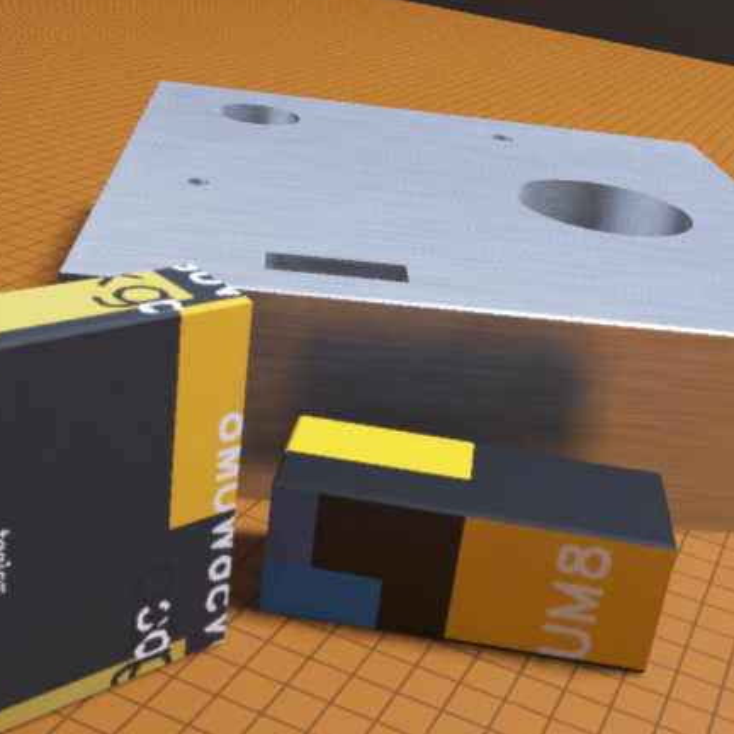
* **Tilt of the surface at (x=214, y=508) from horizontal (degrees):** 90
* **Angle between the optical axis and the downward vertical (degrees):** 66
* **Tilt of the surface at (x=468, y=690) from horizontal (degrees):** 0
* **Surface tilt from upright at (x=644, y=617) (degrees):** 0
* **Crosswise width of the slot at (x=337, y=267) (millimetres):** 11
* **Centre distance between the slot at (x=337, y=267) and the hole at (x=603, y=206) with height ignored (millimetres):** 108
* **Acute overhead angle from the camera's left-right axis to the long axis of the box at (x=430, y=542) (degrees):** 7
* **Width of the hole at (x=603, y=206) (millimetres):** 52
